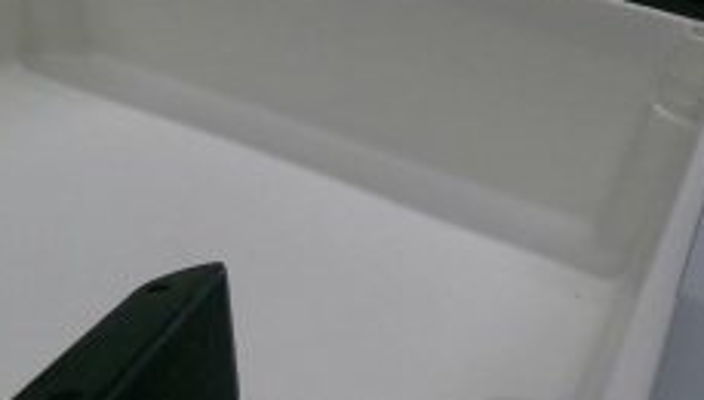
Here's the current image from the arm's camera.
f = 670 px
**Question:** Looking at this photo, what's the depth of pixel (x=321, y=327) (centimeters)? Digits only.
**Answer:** 19.7

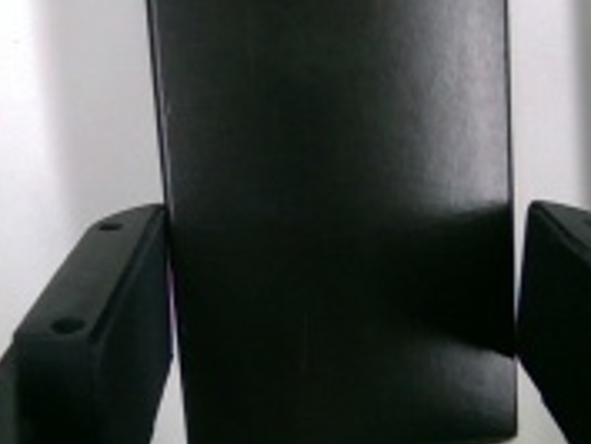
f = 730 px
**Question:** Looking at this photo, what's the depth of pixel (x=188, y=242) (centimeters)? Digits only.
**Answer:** 8.9

